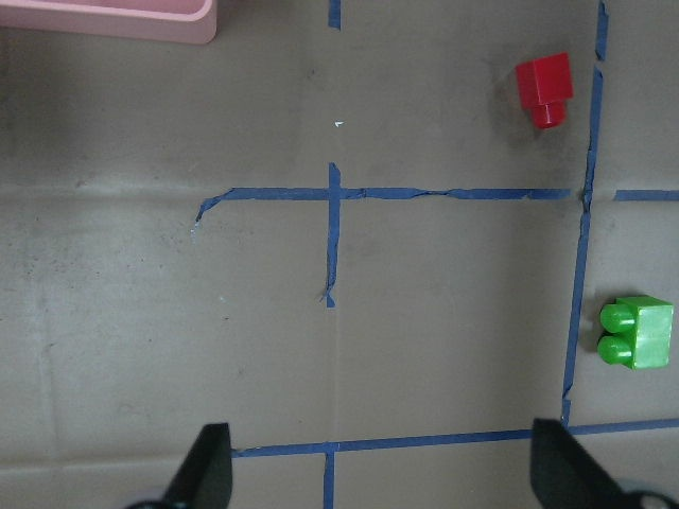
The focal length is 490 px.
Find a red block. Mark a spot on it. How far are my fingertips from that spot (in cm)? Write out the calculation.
Where the fingertips would meet: pixel (377, 432), depth ≈ 16.0 cm
Red block: pixel (545, 84), depth ≈ 40.0 cm
Ahead = object depth − fingertip depth = 40.0 − 16.0 = 24.0 cm
Right of the fingertips ≈ 15.4 cm
Down from the fingertips ≈ -19.6 cm
Straight-line distance = √(ahead² + right² + down²) = √(24.0² + 15.4² + (-19.6)²) = 34.6 cm
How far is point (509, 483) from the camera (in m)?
0.506
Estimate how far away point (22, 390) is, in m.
0.421
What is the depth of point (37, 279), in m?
0.406
